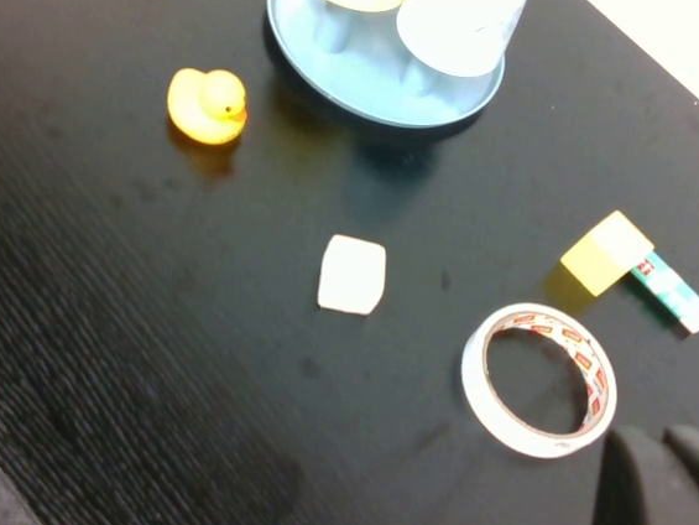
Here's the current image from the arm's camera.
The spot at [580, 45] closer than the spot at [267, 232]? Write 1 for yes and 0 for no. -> 0
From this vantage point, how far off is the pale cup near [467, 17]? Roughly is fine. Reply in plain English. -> It's roughly 49cm from the lens.
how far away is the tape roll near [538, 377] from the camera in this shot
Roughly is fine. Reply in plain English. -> 47cm or so.
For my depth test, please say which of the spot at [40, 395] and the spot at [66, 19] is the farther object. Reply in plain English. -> The spot at [66, 19].
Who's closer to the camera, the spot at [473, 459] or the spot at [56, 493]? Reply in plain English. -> Closer: the spot at [56, 493]
